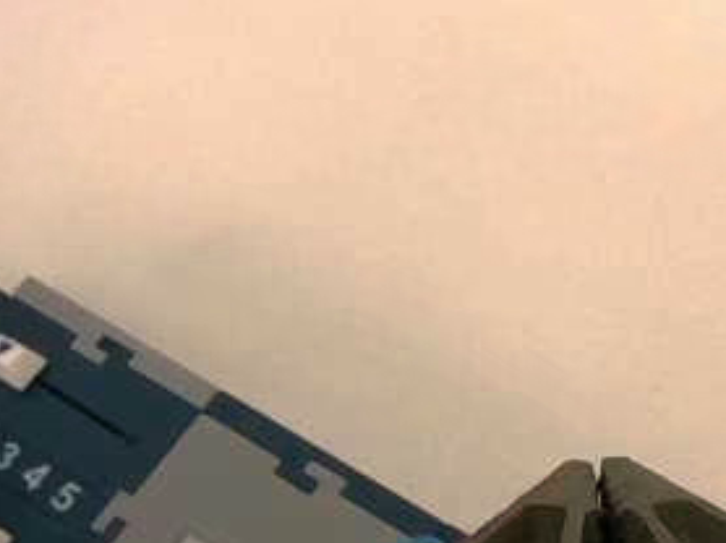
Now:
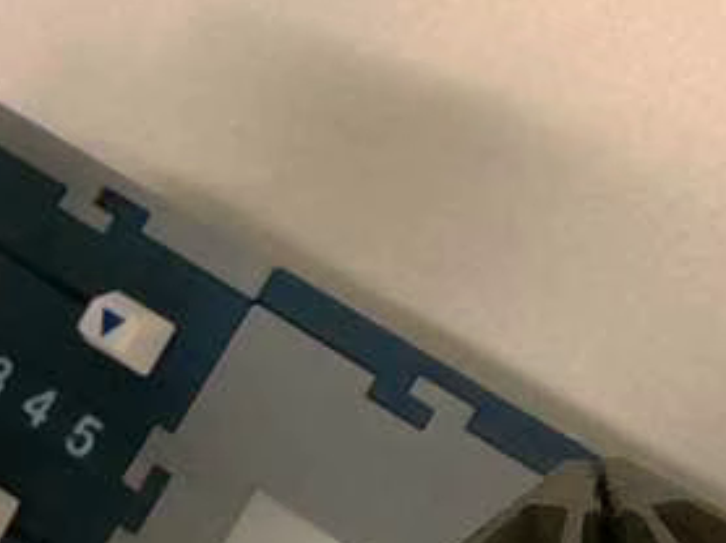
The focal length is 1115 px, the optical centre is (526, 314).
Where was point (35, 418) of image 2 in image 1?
[31, 484]
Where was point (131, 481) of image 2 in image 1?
[97, 527]
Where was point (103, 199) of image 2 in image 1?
[102, 343]
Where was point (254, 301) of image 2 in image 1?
[202, 411]
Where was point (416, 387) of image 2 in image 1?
[308, 467]
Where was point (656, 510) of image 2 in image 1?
on the gripper
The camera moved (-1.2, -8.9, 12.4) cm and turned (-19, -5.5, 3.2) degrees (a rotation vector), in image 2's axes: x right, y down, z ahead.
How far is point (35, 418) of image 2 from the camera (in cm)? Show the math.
In image 1: (31, 484)
Lens distortion: small
With the camera's turn undone = (31, 484) rotated by (19, 5.5, -3.2) degrees = (154, 135)
Parallax in y = 135 - 418 = -283 px
Pixels from centre = 135 - 314 = -179 px
Depth = (focal length * move down - pixels from centre * move ahead) / parallax = (1115 * (-8.9) - (-179) * 12.4) / (-283) = (-9923.5 - (-2219.6)) / (-283) = -7703.9 / (-283) = 27.2 cm
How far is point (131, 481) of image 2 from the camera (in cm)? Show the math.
In image 1: (97, 527)
Lens distortion: small
With the camera's turn undone = (97, 527) rotated by (19, 5.5, -3.2) degrees = (222, 173)
Parallax in y = 173 - 481 = -308 px
Pixels from centre = 173 - 314 = -141 px
Depth = (focal length * move down - pixels from centre * move ahead) / parallax = (1115 * (-8.9) - (-141) * 12.4) / (-308) = (-9923.5 - (-1748.4)) / (-308) = -8175.1 / (-308) = 26.5 cm
